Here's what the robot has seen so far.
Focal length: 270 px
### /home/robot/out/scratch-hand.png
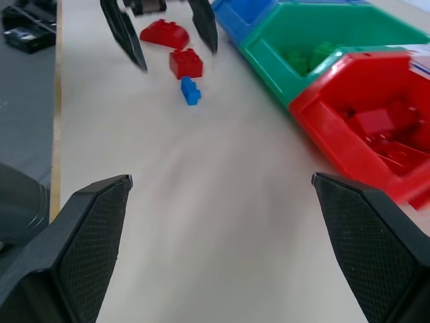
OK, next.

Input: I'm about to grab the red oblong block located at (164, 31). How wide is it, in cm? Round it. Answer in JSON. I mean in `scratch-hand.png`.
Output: {"estimate_cm": 3}
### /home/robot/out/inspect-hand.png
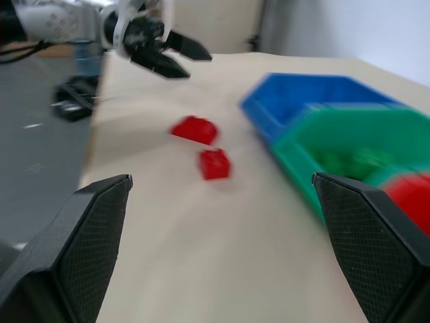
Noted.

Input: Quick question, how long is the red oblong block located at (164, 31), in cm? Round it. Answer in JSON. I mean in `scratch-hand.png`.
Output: {"estimate_cm": 6}
